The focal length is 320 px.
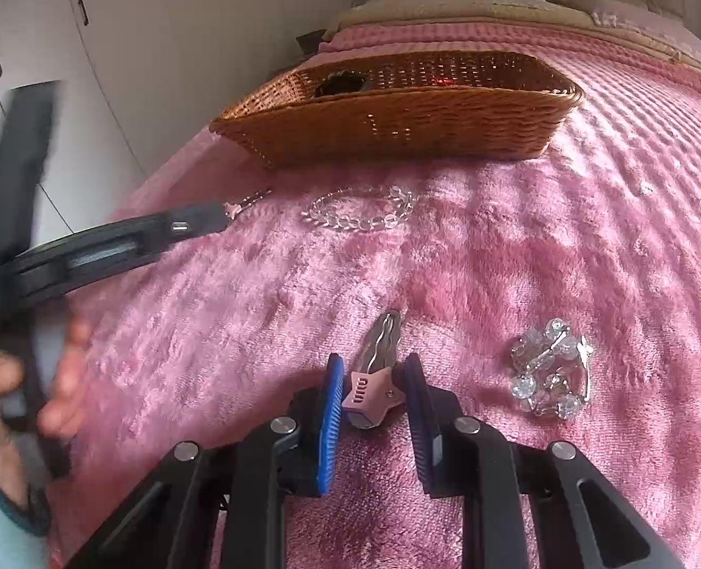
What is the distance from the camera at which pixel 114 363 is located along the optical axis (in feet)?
0.531

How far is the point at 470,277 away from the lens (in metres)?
0.145

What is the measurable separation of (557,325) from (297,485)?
11.3 centimetres

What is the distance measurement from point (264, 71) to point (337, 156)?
1.668 m

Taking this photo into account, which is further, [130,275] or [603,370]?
[130,275]

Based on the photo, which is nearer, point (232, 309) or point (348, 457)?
point (348, 457)

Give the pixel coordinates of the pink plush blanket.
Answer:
(609,210)

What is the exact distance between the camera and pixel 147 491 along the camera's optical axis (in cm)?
5.0

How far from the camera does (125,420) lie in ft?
0.436

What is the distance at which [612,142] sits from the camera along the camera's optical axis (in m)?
0.199

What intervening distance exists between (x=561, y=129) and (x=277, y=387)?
30.8 centimetres

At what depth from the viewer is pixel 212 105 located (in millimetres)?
1172

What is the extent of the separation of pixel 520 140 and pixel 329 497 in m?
0.230

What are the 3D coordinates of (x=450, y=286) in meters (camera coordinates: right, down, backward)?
(0.046, 0.001, -0.144)

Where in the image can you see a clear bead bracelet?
[361, 207]

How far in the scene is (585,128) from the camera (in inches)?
8.67

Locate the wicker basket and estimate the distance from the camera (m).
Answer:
(403,112), 0.179 m

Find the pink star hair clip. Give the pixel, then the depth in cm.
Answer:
(371, 390), 11.1 cm

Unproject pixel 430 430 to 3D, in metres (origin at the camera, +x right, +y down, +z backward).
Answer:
(0.020, 0.038, -0.075)

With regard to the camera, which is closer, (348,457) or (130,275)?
(348,457)

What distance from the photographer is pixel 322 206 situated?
0.210 m
